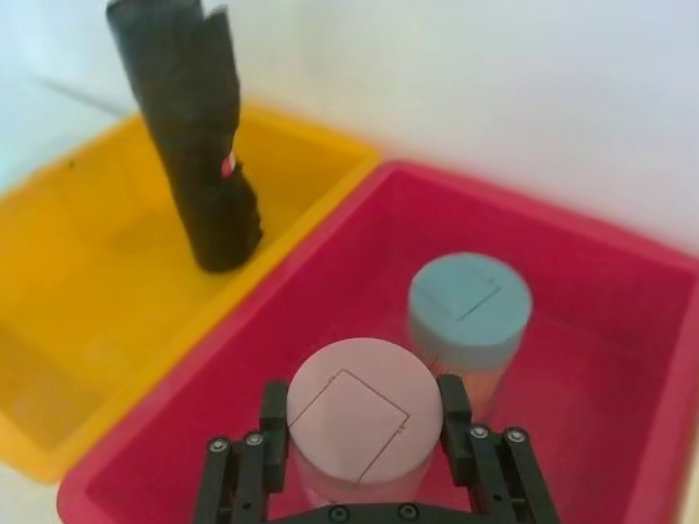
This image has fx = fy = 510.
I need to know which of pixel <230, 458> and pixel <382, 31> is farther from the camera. pixel <382, 31>
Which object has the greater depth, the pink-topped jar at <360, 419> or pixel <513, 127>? pixel <513, 127>
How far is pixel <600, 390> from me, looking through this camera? about 29.5 centimetres
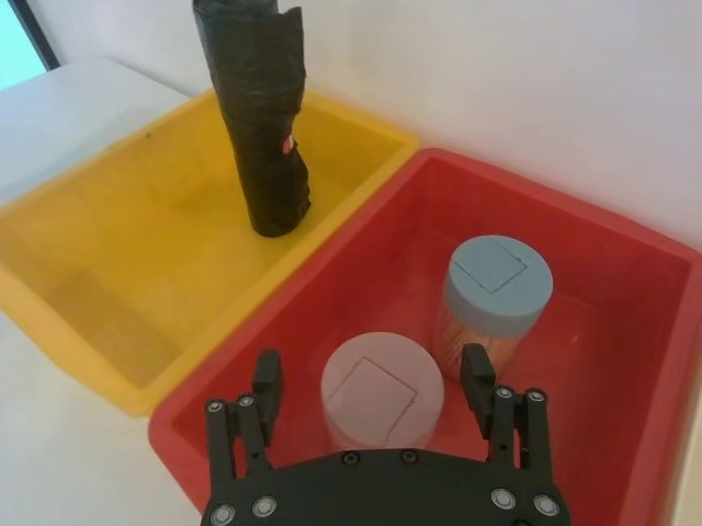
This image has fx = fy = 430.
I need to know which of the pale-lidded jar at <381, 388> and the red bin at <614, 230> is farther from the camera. the red bin
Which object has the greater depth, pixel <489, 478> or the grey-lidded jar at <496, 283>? the grey-lidded jar at <496, 283>
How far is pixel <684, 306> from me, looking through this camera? about 22.5 centimetres
